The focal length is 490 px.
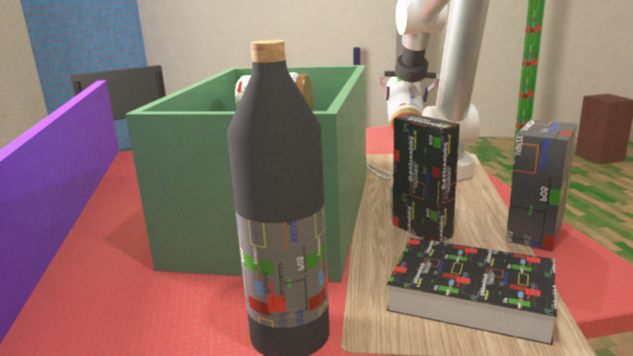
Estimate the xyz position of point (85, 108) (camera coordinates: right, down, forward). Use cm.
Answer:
(-46.1, -13.9, 98.1)

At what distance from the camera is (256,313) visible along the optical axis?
1.621 feet

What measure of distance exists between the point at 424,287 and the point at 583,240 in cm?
30.8

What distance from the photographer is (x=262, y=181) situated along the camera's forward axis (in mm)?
434

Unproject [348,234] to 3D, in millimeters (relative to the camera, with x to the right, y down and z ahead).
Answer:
(46, 80, 696)

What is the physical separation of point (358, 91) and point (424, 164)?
6.97 inches

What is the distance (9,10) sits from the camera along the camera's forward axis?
2236 millimetres

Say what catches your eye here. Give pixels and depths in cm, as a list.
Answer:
- book (476, 289): 53.9 cm
- box (424, 176): 69.2 cm
- bottle (280, 209): 44.2 cm

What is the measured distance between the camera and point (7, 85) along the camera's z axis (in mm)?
2128

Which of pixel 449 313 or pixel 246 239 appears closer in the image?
pixel 246 239

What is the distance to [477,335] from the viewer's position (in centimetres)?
52.1

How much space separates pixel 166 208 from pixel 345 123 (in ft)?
0.844

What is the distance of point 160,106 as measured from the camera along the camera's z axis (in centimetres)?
65.6

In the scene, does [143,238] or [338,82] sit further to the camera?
[338,82]

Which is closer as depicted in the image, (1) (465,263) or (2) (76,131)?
(1) (465,263)

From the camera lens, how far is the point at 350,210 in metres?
0.715

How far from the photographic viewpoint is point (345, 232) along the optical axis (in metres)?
0.663

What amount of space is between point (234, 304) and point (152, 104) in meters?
0.279
